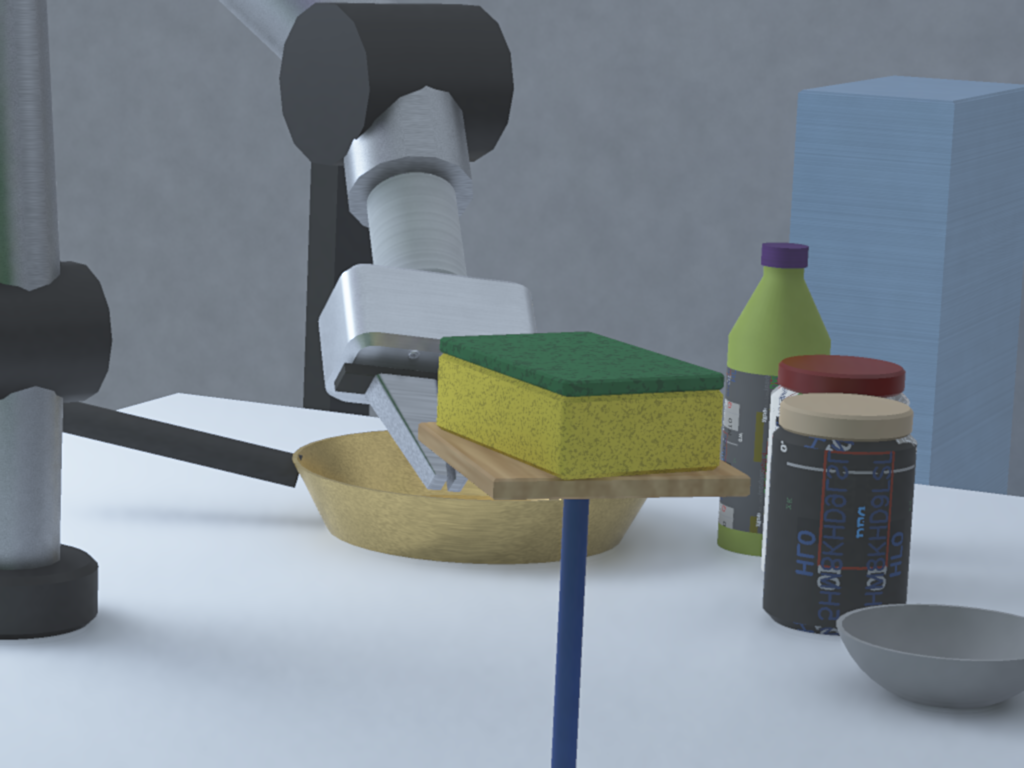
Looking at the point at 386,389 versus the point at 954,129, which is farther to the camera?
the point at 954,129

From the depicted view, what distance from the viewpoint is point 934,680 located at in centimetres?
158.1

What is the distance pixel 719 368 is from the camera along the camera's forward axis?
180.98 inches

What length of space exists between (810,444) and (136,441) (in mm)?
478

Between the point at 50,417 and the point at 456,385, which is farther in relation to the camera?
the point at 50,417

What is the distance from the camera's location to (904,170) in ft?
12.412

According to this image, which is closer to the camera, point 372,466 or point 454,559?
point 454,559

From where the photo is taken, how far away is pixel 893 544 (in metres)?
1.748

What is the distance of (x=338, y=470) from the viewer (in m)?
2.032

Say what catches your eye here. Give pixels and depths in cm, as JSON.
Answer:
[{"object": "jar", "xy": [838, 509], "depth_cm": 173.4}, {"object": "bowl", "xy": [938, 640], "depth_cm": 168.0}]

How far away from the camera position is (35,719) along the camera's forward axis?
4.966ft

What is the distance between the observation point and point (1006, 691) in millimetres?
1593

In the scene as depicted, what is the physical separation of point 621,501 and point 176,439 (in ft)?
0.969

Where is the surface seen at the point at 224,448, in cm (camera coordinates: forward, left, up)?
(197.5, 18.6, -4.2)

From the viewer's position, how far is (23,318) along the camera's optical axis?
1644mm

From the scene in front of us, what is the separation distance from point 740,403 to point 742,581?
0.415 feet

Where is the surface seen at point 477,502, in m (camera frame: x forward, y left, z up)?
(1.862, 0.021, -0.072)

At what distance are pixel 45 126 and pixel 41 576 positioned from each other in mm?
245
